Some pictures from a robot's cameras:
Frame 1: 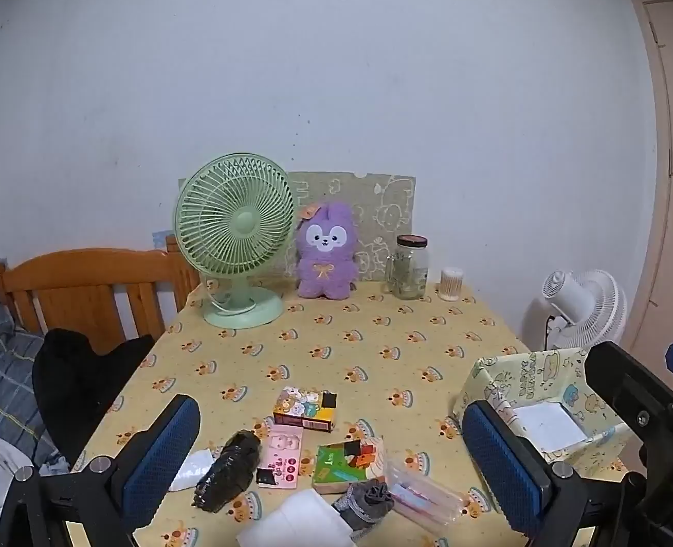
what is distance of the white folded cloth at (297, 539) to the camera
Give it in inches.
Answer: The camera sees the white folded cloth at (297, 539) at a depth of 7.2 inches.
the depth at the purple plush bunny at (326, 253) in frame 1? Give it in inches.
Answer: The purple plush bunny at (326, 253) in frame 1 has a depth from the camera of 27.7 inches.
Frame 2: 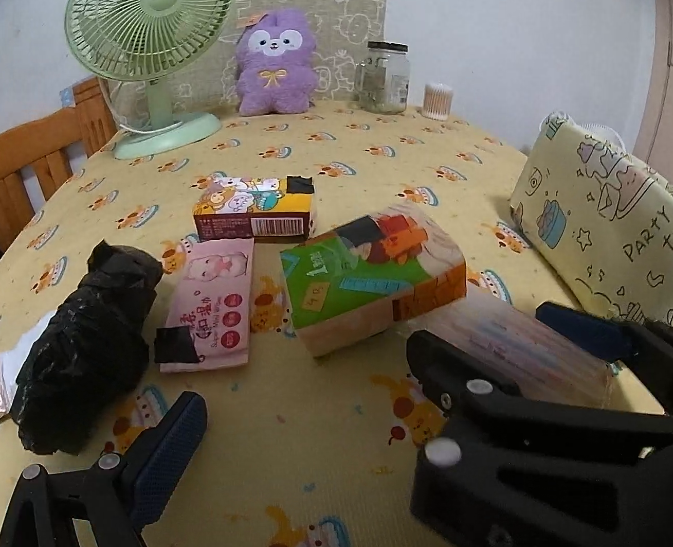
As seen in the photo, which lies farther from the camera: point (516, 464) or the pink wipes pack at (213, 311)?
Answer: Between point (516, 464) and the pink wipes pack at (213, 311), the object deeper in the scene is the pink wipes pack at (213, 311).
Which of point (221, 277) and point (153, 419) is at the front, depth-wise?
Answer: Between point (153, 419) and point (221, 277), the nearer to the camera turns out to be point (153, 419).
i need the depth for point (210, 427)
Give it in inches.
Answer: From the viewpoint of this photo, point (210, 427) is 4.1 inches away.
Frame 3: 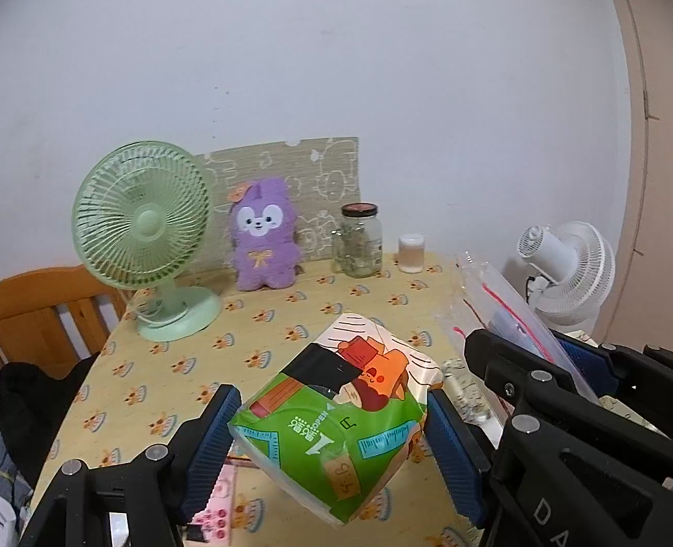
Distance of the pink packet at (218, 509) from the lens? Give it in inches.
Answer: From the viewpoint of this photo, the pink packet at (218, 509) is 8.4 inches away.
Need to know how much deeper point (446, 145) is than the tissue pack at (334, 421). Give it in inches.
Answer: The depth of point (446, 145) exceeds that of the tissue pack at (334, 421) by 23.1 inches.
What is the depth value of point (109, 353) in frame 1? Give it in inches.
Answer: Measured from the camera, point (109, 353) in frame 1 is 32.4 inches away.
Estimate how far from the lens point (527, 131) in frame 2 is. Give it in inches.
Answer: The distance from the camera to point (527, 131) in frame 2 is 27.9 inches.
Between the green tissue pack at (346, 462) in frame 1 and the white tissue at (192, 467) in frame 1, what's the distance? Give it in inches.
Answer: The vector from the green tissue pack at (346, 462) in frame 1 to the white tissue at (192, 467) in frame 1 has a length of 6.5 inches.
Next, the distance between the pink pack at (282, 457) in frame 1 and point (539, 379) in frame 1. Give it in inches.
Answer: Between the pink pack at (282, 457) in frame 1 and point (539, 379) in frame 1, the distance is 13.4 inches.
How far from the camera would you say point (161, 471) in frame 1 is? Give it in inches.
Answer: Seen from the camera, point (161, 471) in frame 1 lies at a depth of 2.7 inches.
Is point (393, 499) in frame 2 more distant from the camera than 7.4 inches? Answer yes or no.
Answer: no
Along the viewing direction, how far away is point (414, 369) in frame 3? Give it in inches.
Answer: Relative to the camera, point (414, 369) in frame 3 sits at a depth of 4.5 inches.
